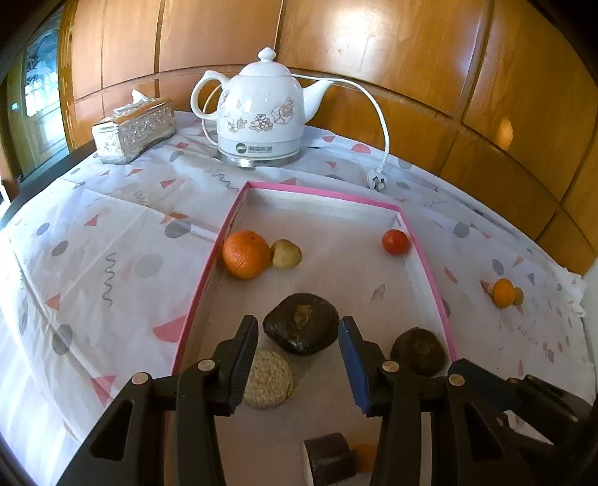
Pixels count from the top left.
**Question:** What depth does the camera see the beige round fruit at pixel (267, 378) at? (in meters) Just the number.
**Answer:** 0.111

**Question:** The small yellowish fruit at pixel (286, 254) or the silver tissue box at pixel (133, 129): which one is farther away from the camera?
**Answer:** silver tissue box

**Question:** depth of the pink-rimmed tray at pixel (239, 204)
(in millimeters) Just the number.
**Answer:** 223

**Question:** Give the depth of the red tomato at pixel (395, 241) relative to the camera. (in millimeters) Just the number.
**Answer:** 214

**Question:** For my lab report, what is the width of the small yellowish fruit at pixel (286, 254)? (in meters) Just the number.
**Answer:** 0.025

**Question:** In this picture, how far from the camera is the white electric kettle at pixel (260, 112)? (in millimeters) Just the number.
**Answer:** 268

